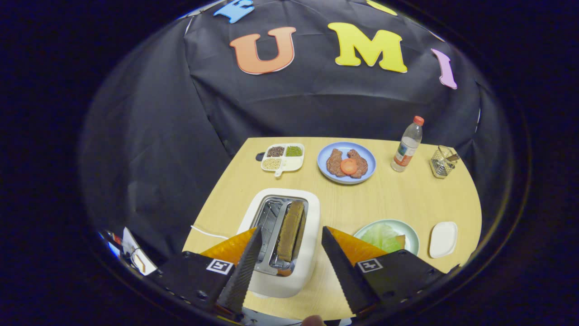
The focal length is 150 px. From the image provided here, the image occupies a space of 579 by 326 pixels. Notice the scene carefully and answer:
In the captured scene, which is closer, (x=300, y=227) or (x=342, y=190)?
(x=300, y=227)

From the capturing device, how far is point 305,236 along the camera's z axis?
0.608 feet

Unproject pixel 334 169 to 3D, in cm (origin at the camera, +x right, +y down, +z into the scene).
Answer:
(13.4, 1.5, 47.4)

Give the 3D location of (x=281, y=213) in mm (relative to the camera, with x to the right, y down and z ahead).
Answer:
(-20, 89, 226)

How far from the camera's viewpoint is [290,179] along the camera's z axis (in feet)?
1.60

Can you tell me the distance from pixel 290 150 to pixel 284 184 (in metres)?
0.18

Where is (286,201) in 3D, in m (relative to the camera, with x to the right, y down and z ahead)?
(-0.013, 0.071, 0.242)

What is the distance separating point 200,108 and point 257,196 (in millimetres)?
730

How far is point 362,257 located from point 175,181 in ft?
2.92

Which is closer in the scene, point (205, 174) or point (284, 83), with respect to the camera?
point (284, 83)

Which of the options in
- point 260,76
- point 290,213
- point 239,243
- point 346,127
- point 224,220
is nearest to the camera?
point 239,243

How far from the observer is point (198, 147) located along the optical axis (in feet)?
2.32

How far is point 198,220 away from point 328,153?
55.0cm

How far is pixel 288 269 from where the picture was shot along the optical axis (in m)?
0.15

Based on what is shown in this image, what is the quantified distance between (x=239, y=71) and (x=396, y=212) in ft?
2.98

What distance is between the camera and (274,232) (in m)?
0.20

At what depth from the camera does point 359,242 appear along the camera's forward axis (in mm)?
98

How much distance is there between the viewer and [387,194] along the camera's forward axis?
1.235ft

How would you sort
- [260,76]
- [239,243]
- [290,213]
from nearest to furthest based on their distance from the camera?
[239,243]
[290,213]
[260,76]

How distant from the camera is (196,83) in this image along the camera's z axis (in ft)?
1.73

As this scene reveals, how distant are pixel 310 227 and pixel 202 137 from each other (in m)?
0.81

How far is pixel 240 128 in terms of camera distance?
0.78 meters

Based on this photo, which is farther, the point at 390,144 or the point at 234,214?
the point at 390,144
